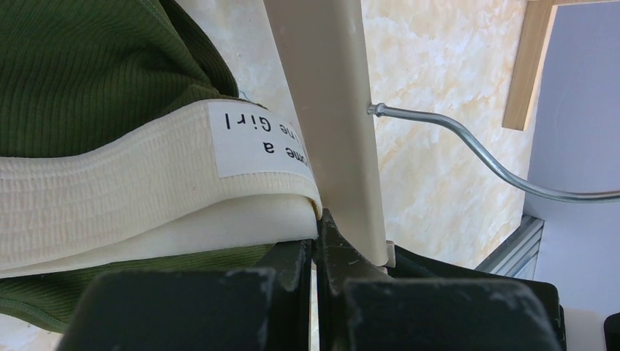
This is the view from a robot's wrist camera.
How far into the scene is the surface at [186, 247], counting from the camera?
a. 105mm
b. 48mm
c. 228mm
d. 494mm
a
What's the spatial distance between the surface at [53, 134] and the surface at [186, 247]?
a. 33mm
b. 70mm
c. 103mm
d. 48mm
b
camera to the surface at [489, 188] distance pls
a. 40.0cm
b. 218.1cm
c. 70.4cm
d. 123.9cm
a
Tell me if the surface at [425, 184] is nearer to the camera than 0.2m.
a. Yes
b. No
b
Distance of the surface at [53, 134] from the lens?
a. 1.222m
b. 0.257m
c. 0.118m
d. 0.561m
c
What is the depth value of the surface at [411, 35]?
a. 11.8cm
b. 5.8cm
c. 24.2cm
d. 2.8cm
c
